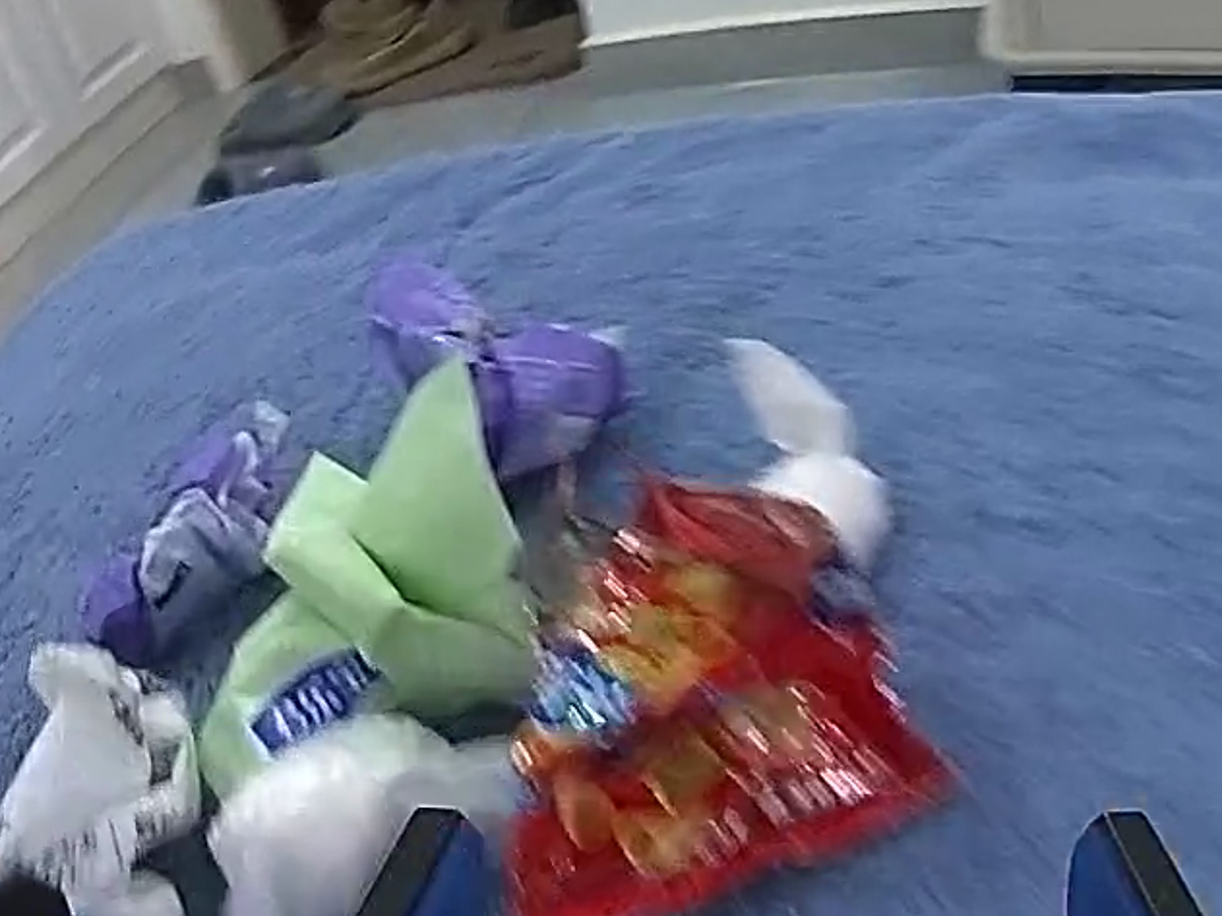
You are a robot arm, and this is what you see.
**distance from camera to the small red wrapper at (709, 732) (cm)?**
About 21 centimetres from the camera.

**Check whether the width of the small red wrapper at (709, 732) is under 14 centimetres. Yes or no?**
Yes

